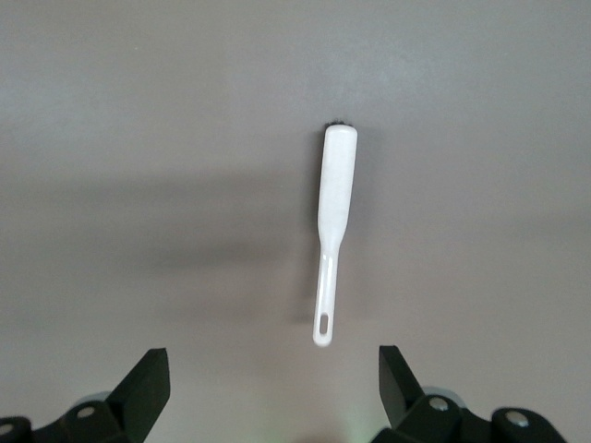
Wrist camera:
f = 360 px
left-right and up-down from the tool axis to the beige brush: right 0.060 m, up 0.040 m
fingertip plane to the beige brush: 0.294 m
